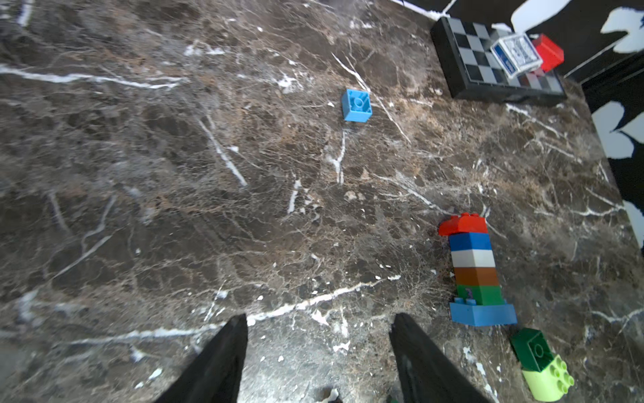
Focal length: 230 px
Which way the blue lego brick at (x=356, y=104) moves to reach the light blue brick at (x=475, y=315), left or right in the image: right.
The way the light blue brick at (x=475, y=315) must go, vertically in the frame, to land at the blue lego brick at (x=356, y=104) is up.
